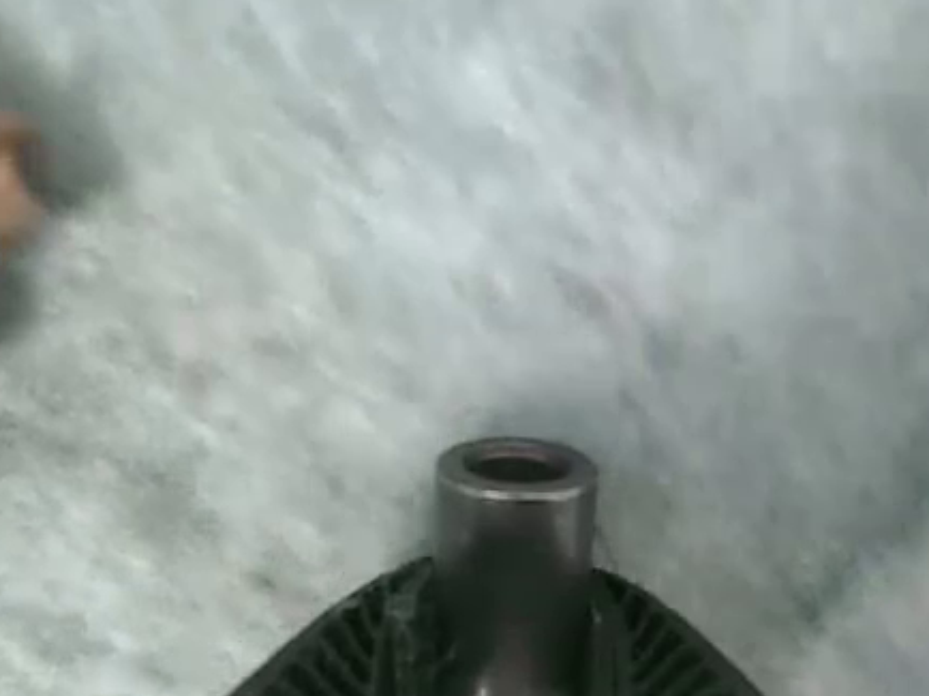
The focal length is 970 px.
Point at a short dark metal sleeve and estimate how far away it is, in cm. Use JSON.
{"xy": [512, 568], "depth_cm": 10.7}
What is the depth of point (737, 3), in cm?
12.9
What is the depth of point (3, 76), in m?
0.127
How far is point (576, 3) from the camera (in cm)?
12.8
